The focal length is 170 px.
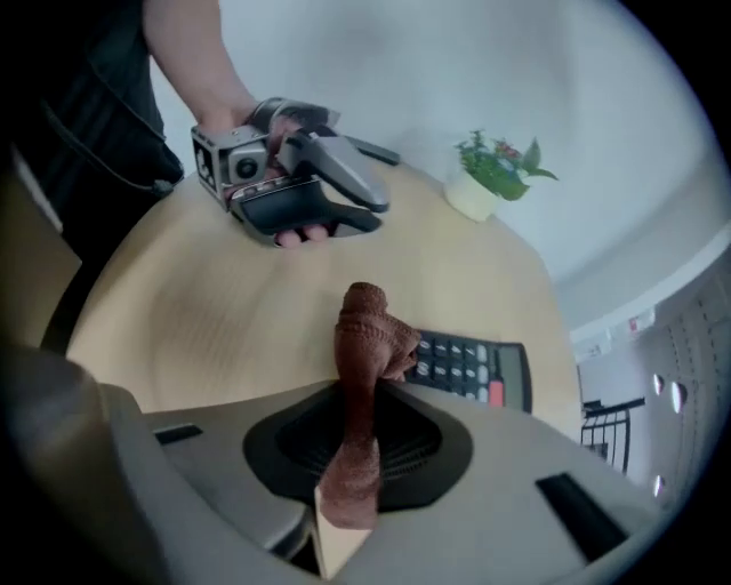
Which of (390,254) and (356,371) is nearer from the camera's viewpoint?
(356,371)

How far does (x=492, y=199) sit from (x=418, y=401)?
1.384 feet

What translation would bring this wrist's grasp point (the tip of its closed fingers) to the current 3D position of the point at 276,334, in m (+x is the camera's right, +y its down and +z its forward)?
(-0.062, -0.019, 0.017)

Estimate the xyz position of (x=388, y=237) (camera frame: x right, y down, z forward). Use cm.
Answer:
(3.0, -7.0, 21.9)

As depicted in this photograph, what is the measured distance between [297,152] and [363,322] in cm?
14.0

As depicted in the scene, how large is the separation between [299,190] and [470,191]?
0.346m

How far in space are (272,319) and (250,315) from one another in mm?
18

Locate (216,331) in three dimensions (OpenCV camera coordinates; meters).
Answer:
(-0.114, 0.032, 0.106)

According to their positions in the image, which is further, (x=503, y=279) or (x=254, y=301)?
(x=503, y=279)

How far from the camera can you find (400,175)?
32.8 centimetres

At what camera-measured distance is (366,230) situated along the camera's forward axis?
14.9cm

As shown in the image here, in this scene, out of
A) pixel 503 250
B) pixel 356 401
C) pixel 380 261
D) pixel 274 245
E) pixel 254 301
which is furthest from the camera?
pixel 503 250

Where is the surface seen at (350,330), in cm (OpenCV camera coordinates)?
(-0.9, 2.4, 10.2)

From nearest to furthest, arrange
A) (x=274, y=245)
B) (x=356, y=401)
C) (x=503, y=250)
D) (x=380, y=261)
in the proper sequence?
(x=356, y=401) → (x=274, y=245) → (x=380, y=261) → (x=503, y=250)

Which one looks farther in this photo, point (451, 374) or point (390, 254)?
point (390, 254)

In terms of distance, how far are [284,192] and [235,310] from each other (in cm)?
10.9

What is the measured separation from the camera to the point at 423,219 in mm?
270

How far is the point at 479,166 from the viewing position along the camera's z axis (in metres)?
0.267

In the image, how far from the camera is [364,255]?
19.1 cm

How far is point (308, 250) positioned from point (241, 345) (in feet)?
0.347

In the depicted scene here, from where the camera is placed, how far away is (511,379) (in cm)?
13.6

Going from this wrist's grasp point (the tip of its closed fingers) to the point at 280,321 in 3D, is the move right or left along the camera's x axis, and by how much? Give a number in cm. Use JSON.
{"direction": "left", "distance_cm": 6.1}

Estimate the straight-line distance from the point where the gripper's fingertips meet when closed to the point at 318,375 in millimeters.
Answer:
34

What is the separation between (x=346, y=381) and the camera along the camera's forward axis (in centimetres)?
9.6

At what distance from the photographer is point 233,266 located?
13.2 centimetres

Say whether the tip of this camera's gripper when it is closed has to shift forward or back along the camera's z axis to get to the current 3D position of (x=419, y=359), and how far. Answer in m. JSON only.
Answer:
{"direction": "forward", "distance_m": 0.028}

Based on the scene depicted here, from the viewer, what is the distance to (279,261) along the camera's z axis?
0.495 ft
